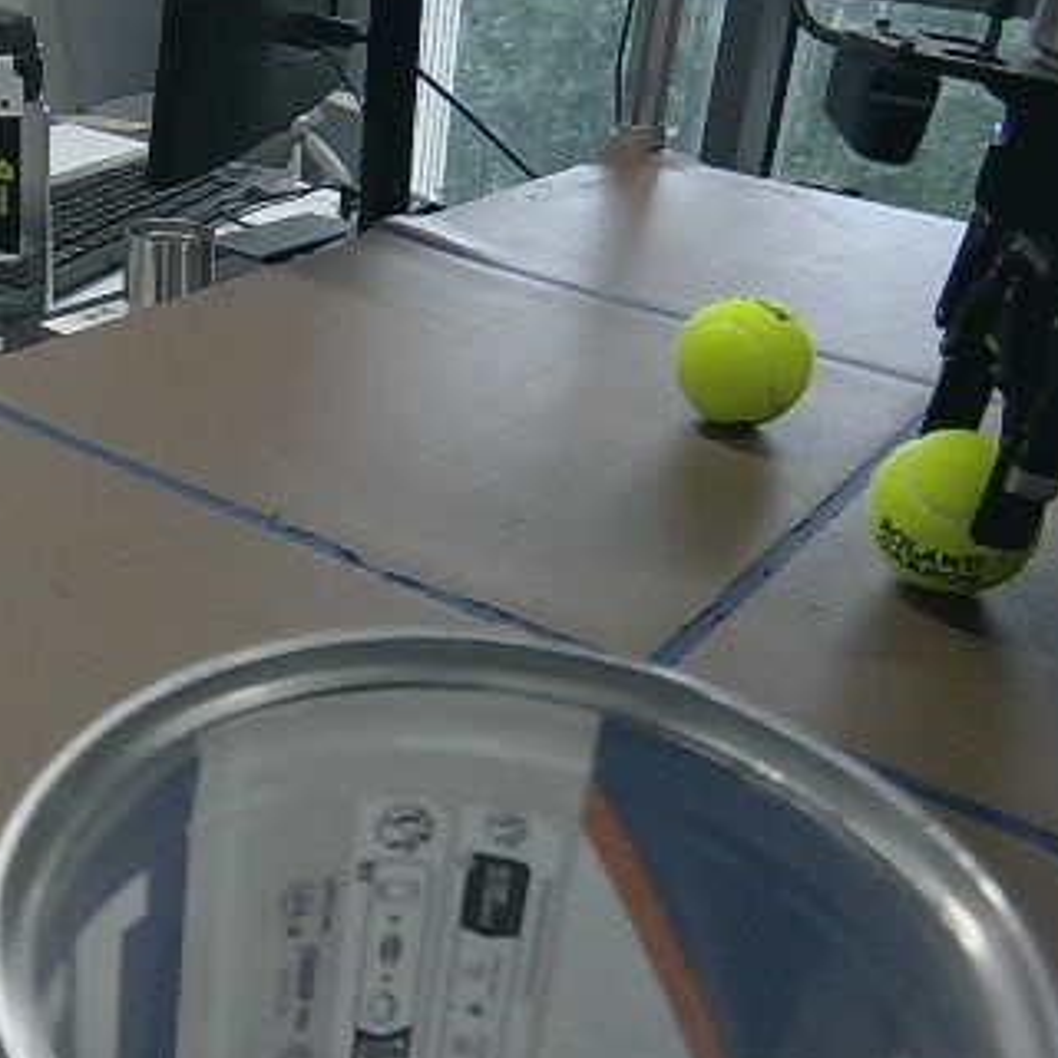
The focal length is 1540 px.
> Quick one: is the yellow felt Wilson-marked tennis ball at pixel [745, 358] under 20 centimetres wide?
yes
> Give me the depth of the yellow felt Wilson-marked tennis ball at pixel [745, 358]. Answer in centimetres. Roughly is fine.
Roughly 76 centimetres from the viewpoint.
